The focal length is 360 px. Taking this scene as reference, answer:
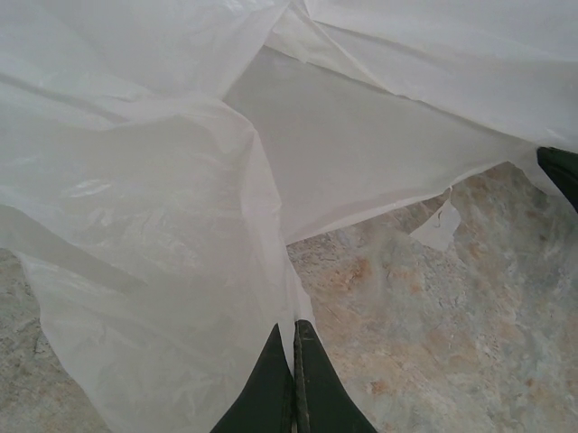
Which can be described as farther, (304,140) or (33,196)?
(304,140)

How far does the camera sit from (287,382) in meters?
0.07

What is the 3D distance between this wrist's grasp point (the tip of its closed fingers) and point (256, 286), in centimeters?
9.2

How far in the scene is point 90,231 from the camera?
0.587 feet

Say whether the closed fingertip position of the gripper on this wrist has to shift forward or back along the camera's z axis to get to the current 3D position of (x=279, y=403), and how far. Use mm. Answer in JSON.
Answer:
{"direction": "back", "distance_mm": 38}

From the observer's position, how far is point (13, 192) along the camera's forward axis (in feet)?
0.58

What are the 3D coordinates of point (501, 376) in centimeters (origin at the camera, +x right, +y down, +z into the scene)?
(12.1, 9.0, 19.8)

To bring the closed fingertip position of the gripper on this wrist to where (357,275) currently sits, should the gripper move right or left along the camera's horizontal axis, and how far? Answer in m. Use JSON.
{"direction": "right", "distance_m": 0.038}

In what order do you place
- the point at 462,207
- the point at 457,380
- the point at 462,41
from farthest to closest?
the point at 462,41
the point at 462,207
the point at 457,380

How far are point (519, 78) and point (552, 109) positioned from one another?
33 mm

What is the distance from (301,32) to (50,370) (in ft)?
0.79

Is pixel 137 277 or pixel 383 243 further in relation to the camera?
pixel 383 243

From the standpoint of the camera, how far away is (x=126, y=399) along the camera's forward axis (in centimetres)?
15.9

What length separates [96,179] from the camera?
18.9cm

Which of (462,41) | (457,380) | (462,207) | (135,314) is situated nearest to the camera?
(135,314)

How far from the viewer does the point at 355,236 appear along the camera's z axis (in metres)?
0.21

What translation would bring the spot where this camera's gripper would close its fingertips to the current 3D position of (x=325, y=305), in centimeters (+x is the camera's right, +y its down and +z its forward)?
(1.9, 1.4, 9.7)

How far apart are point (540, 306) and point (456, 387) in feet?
0.26

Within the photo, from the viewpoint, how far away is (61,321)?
16.4 cm

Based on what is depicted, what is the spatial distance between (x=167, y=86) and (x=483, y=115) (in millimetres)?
216

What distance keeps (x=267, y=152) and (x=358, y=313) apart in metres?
0.11

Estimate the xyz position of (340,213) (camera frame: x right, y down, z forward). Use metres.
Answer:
(0.032, -0.003, 0.212)

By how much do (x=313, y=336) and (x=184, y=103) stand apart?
0.17 meters

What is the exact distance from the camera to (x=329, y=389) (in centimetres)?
6.1

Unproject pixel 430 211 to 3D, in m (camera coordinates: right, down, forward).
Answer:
(0.091, -0.004, 0.224)

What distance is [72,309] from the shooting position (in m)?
0.17

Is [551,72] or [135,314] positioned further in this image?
[551,72]
